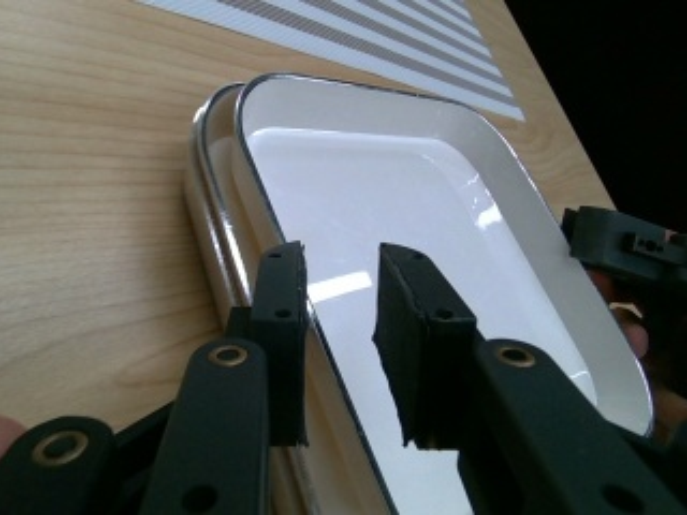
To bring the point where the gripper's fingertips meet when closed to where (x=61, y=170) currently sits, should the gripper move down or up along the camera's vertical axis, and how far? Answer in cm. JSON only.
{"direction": "up", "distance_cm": 3.0}

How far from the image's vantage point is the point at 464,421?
77 millimetres

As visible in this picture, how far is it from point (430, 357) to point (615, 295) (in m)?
0.207

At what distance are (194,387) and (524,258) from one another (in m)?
0.188

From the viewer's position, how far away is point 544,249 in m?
0.214

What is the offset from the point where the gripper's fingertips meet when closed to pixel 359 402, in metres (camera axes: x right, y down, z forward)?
(0.005, 0.035, 0.024)

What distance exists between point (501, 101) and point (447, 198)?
25.2cm

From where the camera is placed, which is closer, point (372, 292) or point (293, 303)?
point (293, 303)

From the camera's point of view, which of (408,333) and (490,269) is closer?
(408,333)

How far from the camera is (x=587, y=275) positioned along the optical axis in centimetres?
20.4

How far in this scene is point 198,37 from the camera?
17.4 cm

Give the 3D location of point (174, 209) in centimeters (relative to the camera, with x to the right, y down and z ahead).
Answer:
(-5.1, -1.5, 13.7)

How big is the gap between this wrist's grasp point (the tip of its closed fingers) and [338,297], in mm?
44

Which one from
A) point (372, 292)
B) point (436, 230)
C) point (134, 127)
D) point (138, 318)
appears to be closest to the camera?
point (138, 318)

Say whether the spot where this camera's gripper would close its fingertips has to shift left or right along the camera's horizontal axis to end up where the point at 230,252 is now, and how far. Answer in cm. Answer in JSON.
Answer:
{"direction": "left", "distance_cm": 2.4}

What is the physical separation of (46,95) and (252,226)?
0.242 ft

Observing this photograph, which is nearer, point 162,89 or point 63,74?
point 63,74

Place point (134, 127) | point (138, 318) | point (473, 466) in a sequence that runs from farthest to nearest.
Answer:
point (134, 127) > point (138, 318) > point (473, 466)

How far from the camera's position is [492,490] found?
0.223 feet

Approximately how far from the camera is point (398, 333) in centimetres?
8.6

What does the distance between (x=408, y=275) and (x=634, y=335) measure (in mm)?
176

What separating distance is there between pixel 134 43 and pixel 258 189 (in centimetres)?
9.1

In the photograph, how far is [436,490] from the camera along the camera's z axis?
0.135 m

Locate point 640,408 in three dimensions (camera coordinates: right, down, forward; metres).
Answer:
(0.114, 0.059, 0.190)

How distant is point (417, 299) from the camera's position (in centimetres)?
7.9

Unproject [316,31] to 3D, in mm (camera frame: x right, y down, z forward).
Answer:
(-14, -117, 240)

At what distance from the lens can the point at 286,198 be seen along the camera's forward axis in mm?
165
